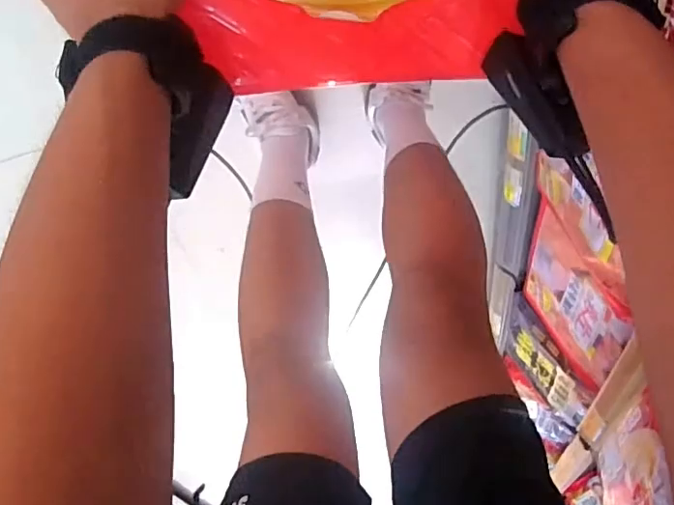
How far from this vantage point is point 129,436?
0.154 m

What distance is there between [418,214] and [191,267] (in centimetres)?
69.5

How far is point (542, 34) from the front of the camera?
237mm

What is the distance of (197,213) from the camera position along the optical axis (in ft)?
4.035

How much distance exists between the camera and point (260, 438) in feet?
1.929

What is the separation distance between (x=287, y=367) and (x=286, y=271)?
0.127 metres

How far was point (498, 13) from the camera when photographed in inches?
11.33

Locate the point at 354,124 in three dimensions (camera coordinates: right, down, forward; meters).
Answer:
(0.030, -0.202, 0.926)

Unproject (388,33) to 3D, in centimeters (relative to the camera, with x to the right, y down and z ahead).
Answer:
(2.8, -11.4, 29.6)

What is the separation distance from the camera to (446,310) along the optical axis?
500 mm

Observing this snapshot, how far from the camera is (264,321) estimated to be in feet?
2.262

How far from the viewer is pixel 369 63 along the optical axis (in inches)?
12.17

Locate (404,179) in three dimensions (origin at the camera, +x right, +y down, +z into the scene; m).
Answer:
(0.080, -0.086, 0.700)

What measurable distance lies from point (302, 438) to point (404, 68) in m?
0.413

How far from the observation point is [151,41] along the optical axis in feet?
0.738
